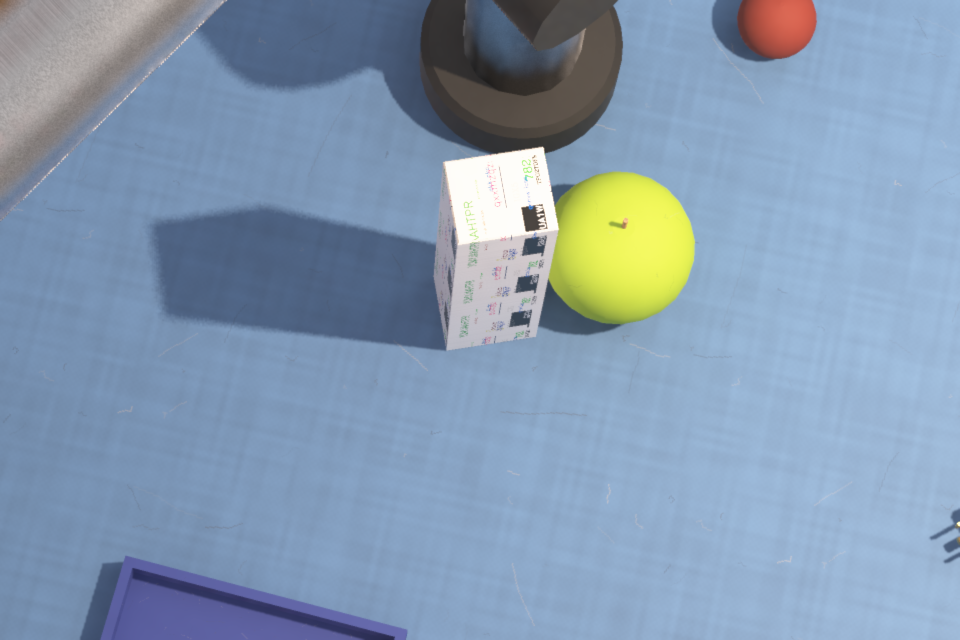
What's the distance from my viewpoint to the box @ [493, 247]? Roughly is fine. Its depth is about 4 ft.
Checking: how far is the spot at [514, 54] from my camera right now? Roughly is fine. Around 5 ft.
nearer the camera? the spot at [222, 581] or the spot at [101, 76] Pretty sure it's the spot at [101, 76].
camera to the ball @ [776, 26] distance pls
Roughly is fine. The depth is 5 ft.
